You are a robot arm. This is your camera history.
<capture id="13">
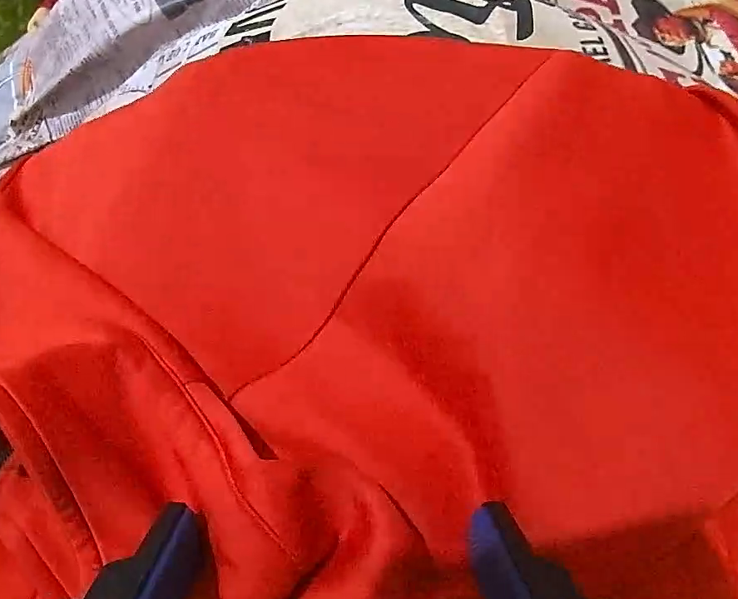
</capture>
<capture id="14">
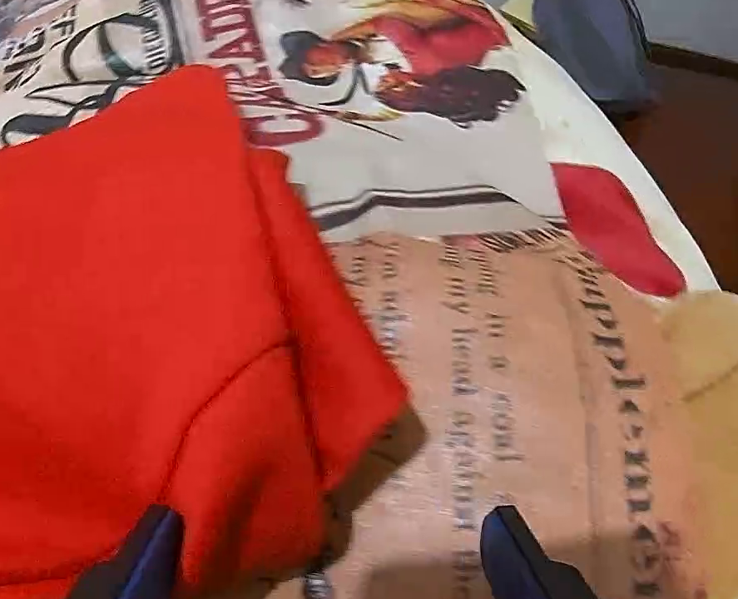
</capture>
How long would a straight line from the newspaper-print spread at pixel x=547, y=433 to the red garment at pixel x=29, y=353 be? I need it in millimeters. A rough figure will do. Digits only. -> 144
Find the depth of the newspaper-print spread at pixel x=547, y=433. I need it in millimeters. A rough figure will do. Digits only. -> 134
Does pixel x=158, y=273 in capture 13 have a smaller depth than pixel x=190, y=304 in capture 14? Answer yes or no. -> No.
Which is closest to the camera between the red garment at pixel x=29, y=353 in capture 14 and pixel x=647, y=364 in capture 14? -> red garment at pixel x=29, y=353 in capture 14
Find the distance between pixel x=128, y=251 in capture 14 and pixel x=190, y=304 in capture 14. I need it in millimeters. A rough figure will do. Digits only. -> 29
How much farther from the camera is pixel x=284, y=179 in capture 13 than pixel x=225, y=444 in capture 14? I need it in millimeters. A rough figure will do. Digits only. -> 65
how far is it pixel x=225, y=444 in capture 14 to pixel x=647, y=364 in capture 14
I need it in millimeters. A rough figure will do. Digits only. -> 127
